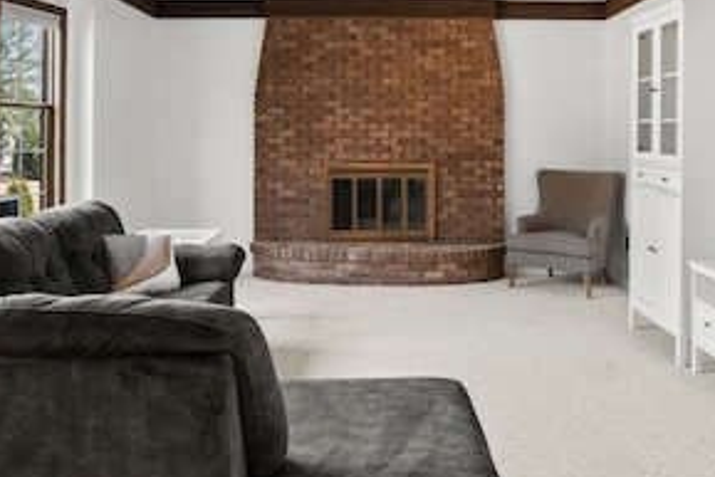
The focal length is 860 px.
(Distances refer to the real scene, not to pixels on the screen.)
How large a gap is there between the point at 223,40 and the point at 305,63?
793mm

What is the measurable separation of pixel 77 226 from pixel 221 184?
3583mm

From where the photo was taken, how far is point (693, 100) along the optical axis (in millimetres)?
4764

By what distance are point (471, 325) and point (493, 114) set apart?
102 inches

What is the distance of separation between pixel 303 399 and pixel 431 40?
5661 millimetres

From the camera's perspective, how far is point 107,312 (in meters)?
1.70

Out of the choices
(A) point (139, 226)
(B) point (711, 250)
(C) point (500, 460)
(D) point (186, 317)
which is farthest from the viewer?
(A) point (139, 226)

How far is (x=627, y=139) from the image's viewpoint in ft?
23.6

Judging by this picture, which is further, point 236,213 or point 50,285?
point 236,213

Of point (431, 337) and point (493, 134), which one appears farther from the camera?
point (493, 134)

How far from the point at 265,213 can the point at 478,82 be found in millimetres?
2262

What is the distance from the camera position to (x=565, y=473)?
3.23 m

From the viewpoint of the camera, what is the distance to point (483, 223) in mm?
7822

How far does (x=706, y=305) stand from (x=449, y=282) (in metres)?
3.03

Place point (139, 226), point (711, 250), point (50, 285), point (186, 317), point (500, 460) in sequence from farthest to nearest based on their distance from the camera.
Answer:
1. point (139, 226)
2. point (711, 250)
3. point (50, 285)
4. point (500, 460)
5. point (186, 317)

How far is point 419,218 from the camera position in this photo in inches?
308

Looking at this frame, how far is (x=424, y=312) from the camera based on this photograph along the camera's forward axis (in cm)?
621

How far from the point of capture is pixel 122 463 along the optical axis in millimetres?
1649

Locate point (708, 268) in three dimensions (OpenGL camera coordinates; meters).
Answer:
(1.78, -0.14, -4.36)

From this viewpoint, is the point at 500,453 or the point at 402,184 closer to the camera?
the point at 500,453

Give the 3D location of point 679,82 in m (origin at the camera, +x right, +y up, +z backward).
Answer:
(1.84, 0.89, -4.85)

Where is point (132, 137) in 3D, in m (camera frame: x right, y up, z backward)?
(-1.83, 0.84, -7.04)

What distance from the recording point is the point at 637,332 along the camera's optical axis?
5567 mm
